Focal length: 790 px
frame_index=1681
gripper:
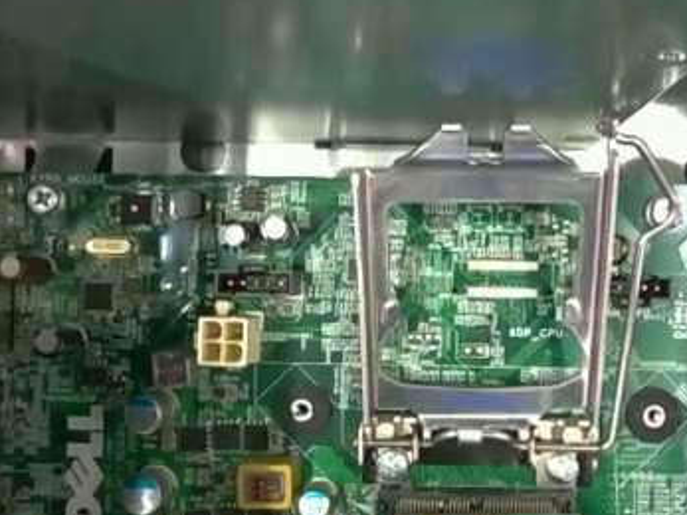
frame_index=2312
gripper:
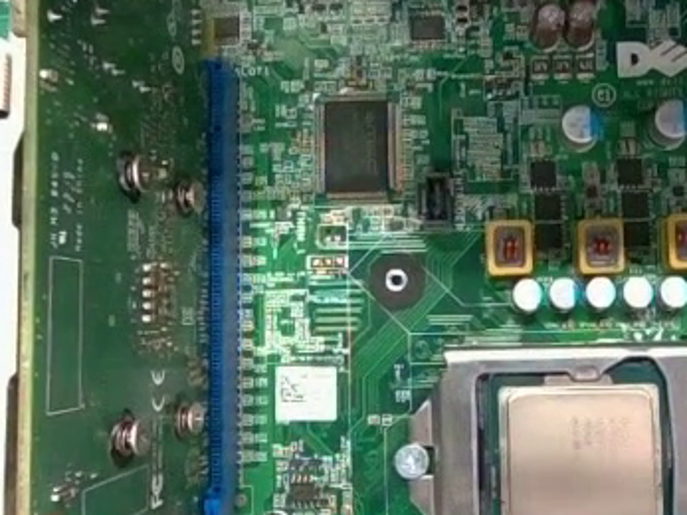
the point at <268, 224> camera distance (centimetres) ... 17
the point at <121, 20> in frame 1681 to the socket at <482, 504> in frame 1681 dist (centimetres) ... 11
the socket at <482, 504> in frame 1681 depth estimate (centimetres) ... 16
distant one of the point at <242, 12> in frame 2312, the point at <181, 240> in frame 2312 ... point at <242, 12> in frame 2312
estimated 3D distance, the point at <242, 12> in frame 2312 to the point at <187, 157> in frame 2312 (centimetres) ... 4
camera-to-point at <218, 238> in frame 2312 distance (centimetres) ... 17
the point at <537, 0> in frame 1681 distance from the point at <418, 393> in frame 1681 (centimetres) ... 10
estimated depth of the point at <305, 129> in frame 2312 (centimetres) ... 17
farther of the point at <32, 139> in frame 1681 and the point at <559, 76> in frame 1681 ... point at <32, 139> in frame 1681
